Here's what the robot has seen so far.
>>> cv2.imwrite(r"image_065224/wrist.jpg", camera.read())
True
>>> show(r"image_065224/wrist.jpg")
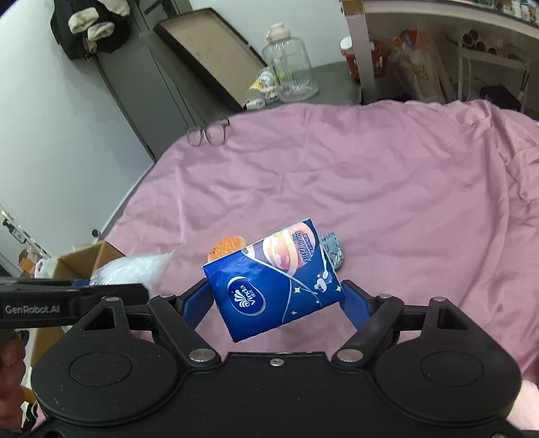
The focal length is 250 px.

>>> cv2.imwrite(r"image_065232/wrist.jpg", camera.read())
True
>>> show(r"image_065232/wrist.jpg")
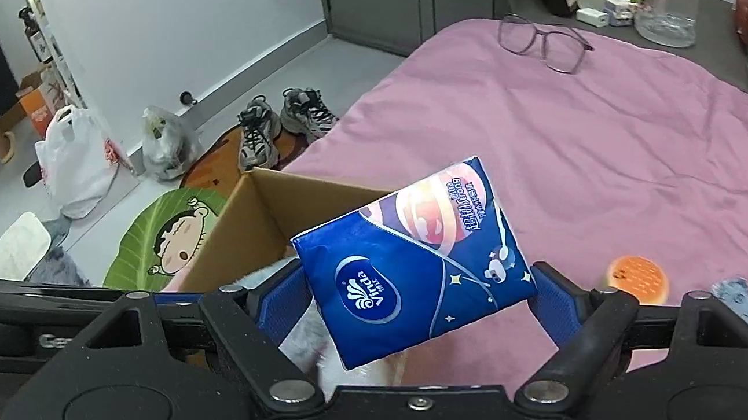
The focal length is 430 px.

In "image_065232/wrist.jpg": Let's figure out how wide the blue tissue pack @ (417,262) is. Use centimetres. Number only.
6.3

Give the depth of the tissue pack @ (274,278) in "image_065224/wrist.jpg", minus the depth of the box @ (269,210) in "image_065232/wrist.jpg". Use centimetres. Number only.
-21.2

